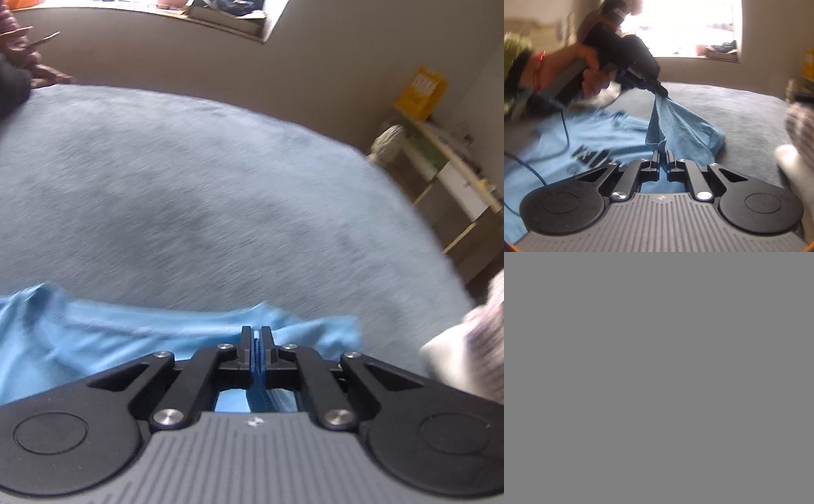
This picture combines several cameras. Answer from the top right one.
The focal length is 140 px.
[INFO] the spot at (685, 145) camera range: 18.3cm.
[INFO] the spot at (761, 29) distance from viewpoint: 95.2cm.
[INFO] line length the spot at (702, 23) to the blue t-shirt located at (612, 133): 226.6cm.
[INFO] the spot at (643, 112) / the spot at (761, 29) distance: 143.8cm.
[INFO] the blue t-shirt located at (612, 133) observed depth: 34.5cm.
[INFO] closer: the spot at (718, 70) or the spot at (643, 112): The spot at (643, 112).
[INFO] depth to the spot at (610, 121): 40.8cm.
